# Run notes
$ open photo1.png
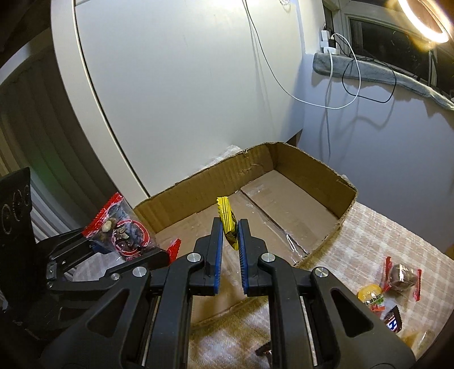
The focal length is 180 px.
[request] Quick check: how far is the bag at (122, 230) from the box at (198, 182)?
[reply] Looks like 14.3 centimetres.
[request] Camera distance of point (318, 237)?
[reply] Roughly 19.8 centimetres from the viewpoint.
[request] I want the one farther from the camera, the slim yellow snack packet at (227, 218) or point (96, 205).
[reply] Point (96, 205) is deeper.
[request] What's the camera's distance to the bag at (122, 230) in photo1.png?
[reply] The camera is 12.0 centimetres from the bag at (122, 230) in photo1.png.
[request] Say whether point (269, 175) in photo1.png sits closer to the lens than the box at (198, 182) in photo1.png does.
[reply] No.
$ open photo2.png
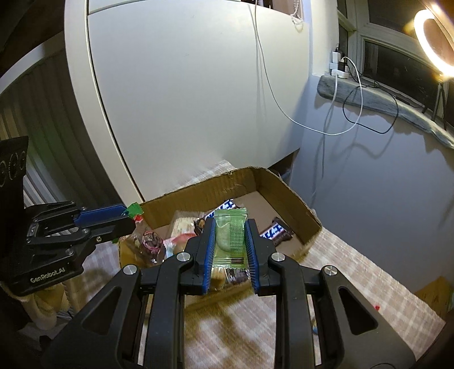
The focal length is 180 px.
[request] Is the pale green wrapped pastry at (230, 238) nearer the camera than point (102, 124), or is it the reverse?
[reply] Going with the pale green wrapped pastry at (230, 238).
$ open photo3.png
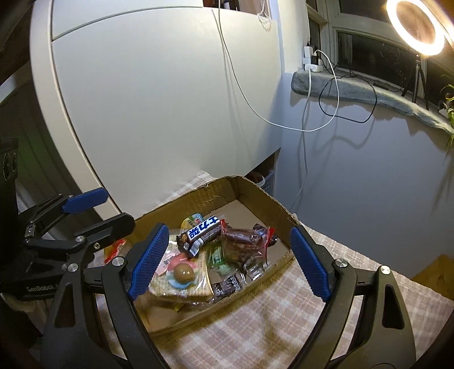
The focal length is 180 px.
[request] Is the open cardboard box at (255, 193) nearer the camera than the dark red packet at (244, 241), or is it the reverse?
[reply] The closer one is the dark red packet.
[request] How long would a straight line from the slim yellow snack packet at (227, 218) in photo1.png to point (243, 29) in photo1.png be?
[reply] Straight line: 40.4 centimetres.
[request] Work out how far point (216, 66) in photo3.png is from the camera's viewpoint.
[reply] The camera is 34.2 centimetres from point (216, 66) in photo3.png.
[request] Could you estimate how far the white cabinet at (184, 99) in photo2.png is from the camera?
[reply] Maybe 30.5 centimetres.
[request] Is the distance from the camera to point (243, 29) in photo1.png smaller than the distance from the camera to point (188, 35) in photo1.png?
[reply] No.
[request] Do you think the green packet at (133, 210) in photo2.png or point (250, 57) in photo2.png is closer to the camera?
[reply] The green packet at (133, 210) in photo2.png is nearer.
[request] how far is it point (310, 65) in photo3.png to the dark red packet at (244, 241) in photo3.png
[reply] It's about 68.7 centimetres.
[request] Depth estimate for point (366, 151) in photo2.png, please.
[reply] Looks like 45.8 centimetres.
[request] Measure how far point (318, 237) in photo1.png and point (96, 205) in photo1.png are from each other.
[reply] I'd say 48.7 centimetres.
